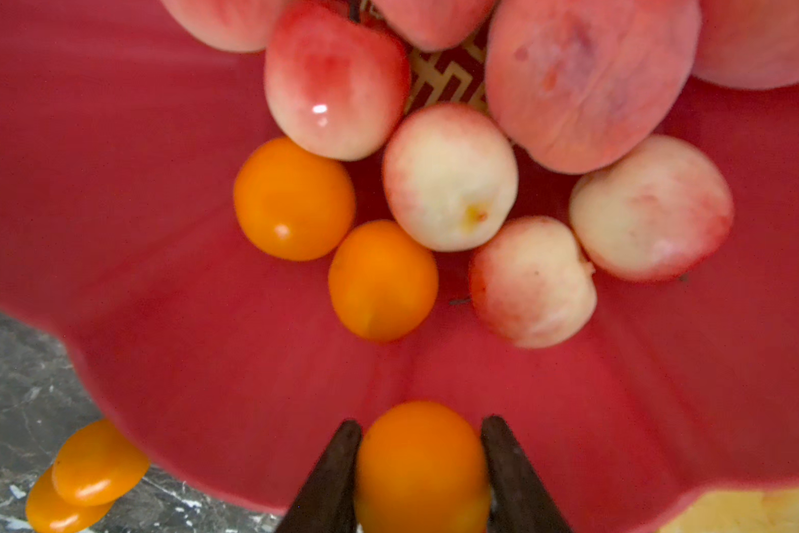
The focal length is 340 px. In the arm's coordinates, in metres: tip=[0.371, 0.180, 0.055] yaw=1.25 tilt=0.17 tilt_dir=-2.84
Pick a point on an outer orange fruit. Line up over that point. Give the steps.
Outer orange fruit: pixel (421, 468)
Where the gripper would land: (428, 401)
Offset right in the picture ≈ 0.001 m
Offset up in the picture ≈ 0.012 m (as if seen from straight overhead; perspective puts the point's pixel below the landing spot)
Picture right, in the arm's axes = (cos(yaw), sin(yaw)) = (cos(1.25), sin(1.25)) = (0.315, 0.949)
Picture up, in the arm's axes = (-sin(yaw), cos(yaw)) = (-0.949, 0.315)
Move = offset right × picture right + offset up × picture up = 0.001 × (0.315, 0.949) + 0.012 × (-0.949, 0.315) = (-0.011, 0.005) m
New position = tip + move = (0.371, 0.180) + (-0.011, 0.005) = (0.360, 0.185) m
Length of the move = √((-0.011)² + 0.005²) = 0.012 m
Lined up before moving (within 0.02 m)? 0.012 < 0.02, so yes
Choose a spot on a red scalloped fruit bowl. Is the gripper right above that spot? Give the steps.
Red scalloped fruit bowl: pixel (733, 377)
Where the gripper would land: (428, 401)
Offset right in the picture ≈ 0.079 m
Offset up in the picture ≈ 0.020 m
Picture right, in the arm's axes = (cos(yaw), sin(yaw)) = (cos(1.25), sin(1.25)) = (0.315, 0.949)
Picture up, in the arm's axes = (-sin(yaw), cos(yaw)) = (-0.949, 0.315)
Move = offset right × picture right + offset up × picture up = 0.079 × (0.315, 0.949) + 0.020 × (-0.949, 0.315) = (0.006, 0.081) m
New position = tip + move = (0.371, 0.180) + (0.006, 0.081) = (0.377, 0.261) m
Length of the move = √(0.006² + 0.081²) = 0.081 m
Lined up (within 0.02 m)? 0.081 ≥ 0.02, so no
